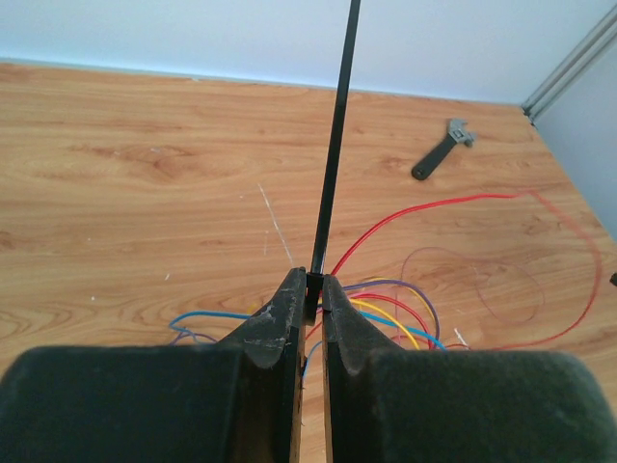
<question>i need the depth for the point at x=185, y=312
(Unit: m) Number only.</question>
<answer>0.349</answer>
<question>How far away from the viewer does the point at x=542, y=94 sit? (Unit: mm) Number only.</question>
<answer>761</answer>
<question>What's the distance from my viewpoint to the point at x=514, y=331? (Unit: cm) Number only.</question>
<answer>45.1</answer>
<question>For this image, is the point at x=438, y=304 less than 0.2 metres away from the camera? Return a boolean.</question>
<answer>False</answer>
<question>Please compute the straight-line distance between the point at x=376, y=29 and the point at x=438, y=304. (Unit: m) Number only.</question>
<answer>0.407</answer>
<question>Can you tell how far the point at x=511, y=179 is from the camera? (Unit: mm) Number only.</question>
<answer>612</answer>
